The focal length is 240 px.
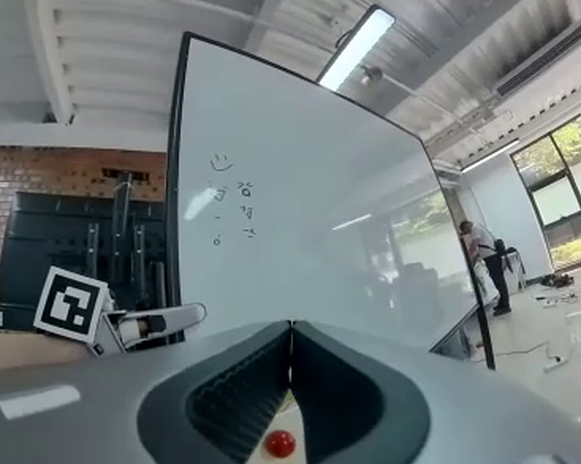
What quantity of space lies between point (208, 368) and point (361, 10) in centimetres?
193.8

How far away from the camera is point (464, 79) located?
5.635ft

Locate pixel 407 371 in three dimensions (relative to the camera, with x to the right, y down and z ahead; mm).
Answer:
(36, 44, 65)

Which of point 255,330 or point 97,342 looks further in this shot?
point 97,342

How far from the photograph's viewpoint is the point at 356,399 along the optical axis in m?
0.068

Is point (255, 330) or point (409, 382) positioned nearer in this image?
point (409, 382)

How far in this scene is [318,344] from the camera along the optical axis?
0.087m

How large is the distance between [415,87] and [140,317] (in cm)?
234.1

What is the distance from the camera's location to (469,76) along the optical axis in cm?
167.5

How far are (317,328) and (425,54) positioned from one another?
234.2 centimetres

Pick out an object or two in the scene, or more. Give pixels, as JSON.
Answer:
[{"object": "whiteboard", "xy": [299, 203]}]

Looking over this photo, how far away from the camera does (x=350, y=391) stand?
0.234ft

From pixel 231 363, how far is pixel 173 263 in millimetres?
316

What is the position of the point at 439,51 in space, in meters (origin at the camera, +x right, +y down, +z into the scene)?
(1.221, -1.460, 1.435)

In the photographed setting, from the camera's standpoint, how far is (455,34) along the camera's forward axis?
1.281 m

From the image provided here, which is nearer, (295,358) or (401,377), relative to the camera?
(401,377)

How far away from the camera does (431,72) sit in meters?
1.546

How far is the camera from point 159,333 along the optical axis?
10.14 inches
